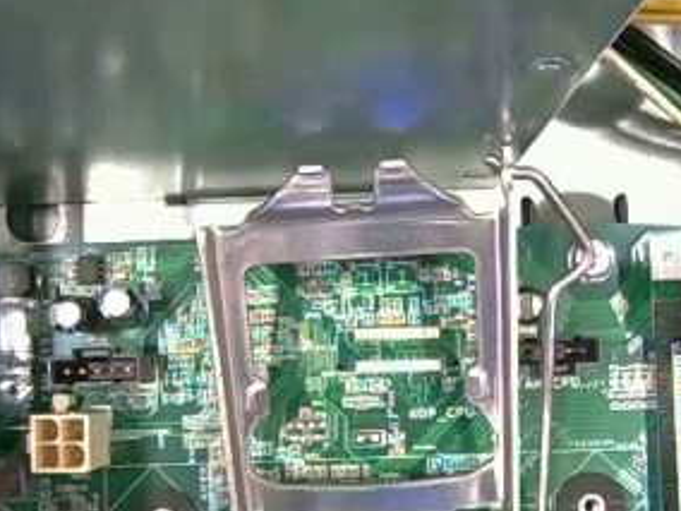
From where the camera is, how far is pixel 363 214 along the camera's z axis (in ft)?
0.48

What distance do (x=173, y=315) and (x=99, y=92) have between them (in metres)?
0.07

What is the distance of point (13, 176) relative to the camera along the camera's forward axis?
0.15 m

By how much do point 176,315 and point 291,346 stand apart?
0.84 inches

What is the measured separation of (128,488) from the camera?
0.17 m

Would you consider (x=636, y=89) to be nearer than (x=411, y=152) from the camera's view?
No

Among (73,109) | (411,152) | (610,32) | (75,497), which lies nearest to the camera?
(610,32)

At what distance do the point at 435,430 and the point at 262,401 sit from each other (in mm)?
32

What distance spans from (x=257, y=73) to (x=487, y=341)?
72 mm

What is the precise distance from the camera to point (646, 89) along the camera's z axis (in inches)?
6.41

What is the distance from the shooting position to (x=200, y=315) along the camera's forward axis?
17.0cm

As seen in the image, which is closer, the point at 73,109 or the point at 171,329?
the point at 73,109

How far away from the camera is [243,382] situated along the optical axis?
15.3 cm

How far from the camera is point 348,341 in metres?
0.17

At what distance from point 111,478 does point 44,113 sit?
7.6 cm

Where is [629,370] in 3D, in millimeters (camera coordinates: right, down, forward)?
(52, 21, 167)

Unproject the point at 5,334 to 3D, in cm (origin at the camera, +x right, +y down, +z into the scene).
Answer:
(-6.0, 1.4, 17.0)

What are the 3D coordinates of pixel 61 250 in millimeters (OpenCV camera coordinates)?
(-50, -1, 171)

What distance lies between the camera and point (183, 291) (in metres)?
0.17

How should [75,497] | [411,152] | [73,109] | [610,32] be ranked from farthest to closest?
1. [75,497]
2. [411,152]
3. [73,109]
4. [610,32]

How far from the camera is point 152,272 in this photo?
17.1 centimetres

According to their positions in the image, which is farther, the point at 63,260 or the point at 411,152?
the point at 63,260

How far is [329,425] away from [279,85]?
7.6 cm
